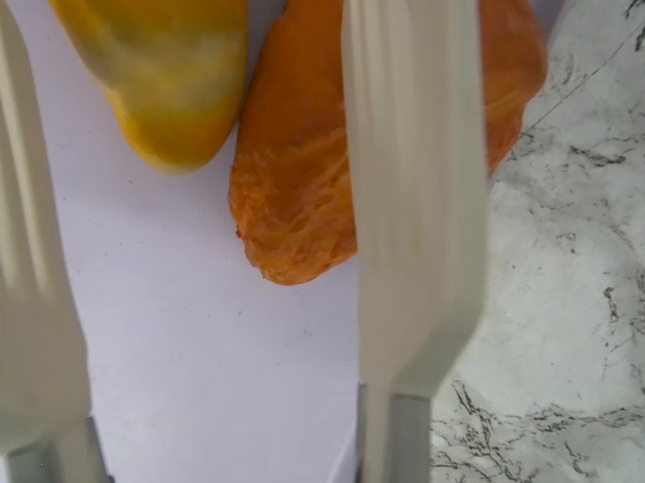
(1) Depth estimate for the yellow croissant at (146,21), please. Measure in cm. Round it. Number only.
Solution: 10
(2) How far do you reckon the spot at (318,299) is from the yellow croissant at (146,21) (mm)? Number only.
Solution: 108
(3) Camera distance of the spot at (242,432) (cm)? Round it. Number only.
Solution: 17
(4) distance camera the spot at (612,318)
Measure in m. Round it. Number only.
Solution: 0.23
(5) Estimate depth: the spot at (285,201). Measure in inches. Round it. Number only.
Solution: 5
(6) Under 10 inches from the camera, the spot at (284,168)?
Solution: yes
